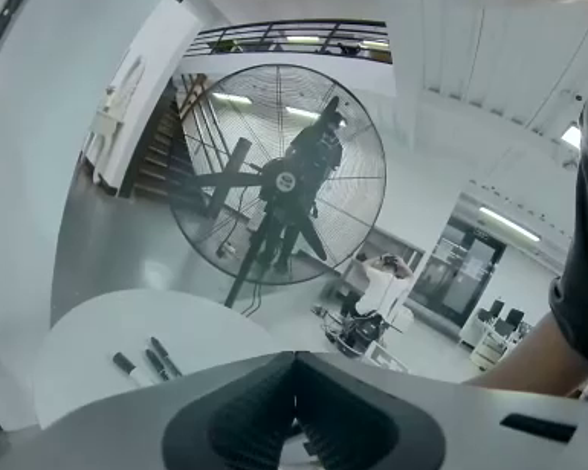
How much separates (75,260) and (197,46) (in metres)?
5.366

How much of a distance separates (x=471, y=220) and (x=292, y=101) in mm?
4876

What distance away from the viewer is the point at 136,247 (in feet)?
6.019

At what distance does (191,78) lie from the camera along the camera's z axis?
3916 mm

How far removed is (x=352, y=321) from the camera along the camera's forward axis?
8.247 ft

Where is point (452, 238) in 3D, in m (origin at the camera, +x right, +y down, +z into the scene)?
(3.204, 0.081, 4.117)

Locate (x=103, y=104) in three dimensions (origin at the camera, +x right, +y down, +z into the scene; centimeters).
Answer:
(-224.9, -154.8, 200.9)

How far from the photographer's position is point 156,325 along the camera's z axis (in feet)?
1.299

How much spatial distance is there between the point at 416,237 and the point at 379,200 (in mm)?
2728

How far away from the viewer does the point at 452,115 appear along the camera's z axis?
6.916 ft

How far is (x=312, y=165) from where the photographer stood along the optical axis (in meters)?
0.763

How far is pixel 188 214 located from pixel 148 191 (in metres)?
2.491

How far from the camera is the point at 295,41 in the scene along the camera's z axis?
3.180 m

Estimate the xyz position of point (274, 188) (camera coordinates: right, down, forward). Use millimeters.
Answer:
(-67, -159, 767)

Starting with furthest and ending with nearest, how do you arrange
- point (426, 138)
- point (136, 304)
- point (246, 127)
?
point (426, 138) > point (246, 127) > point (136, 304)

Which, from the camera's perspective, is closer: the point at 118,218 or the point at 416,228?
the point at 118,218

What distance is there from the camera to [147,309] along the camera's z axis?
16.67 inches

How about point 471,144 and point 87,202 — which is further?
point 471,144

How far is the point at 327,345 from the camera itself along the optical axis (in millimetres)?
2194

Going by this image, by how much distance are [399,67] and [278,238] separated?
2.137 m

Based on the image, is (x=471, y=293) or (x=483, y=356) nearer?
(x=483, y=356)

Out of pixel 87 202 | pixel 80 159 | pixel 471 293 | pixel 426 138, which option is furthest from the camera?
pixel 471 293

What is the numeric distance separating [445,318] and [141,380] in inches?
208.08
